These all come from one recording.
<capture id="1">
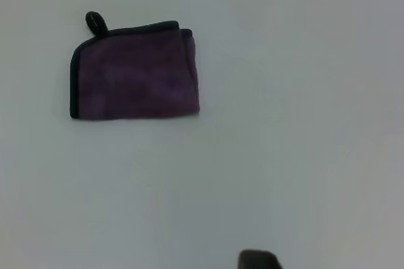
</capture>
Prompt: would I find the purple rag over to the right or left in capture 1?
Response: left

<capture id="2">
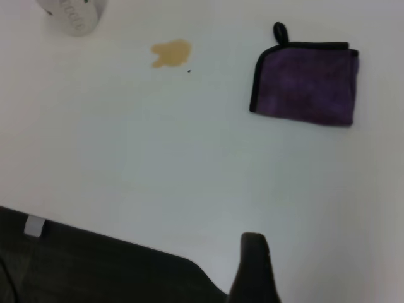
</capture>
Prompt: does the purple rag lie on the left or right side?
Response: right

